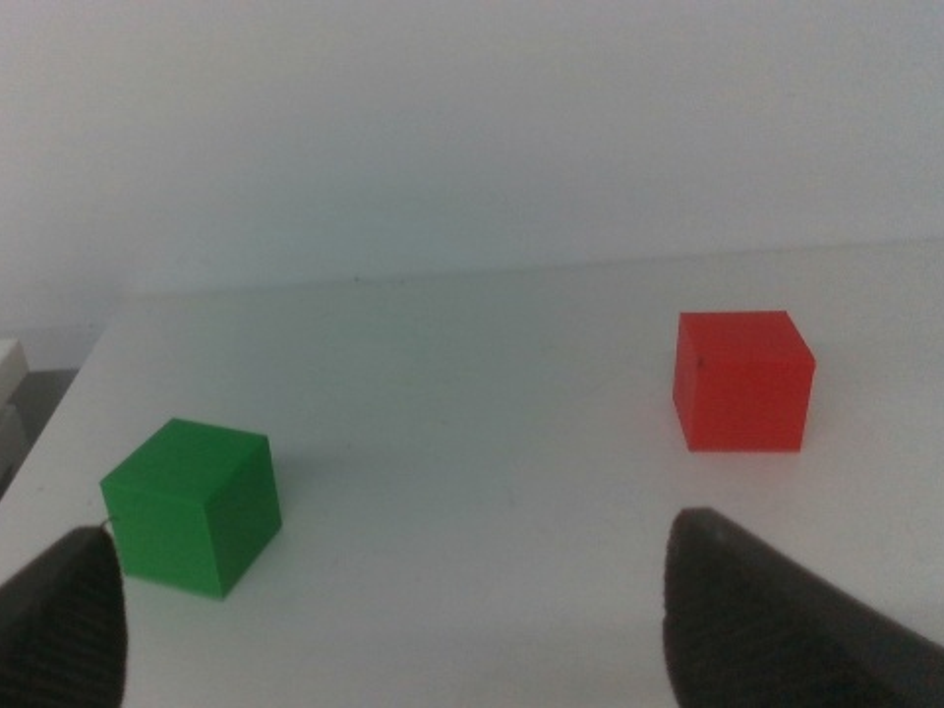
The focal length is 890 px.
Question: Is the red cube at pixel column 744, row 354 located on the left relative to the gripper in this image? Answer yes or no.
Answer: No

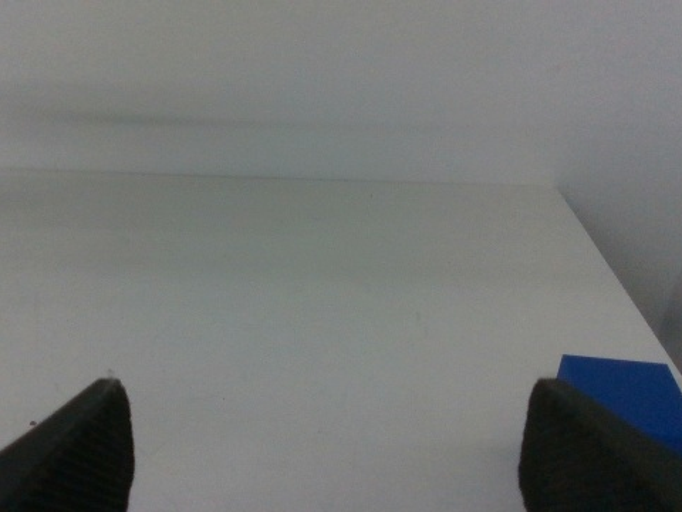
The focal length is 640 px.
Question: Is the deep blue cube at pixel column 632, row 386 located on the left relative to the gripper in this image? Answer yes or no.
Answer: No

